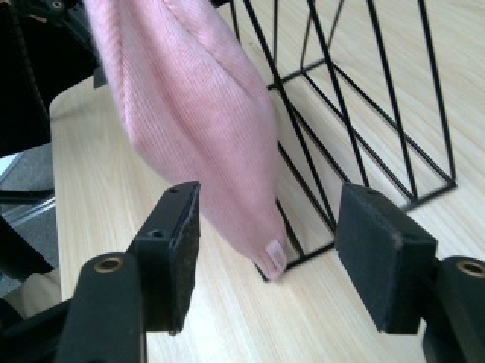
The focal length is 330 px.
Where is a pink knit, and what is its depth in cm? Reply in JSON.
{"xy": [190, 96], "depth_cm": 15.1}
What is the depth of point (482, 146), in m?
0.249
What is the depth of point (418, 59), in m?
0.310
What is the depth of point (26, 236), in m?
1.202
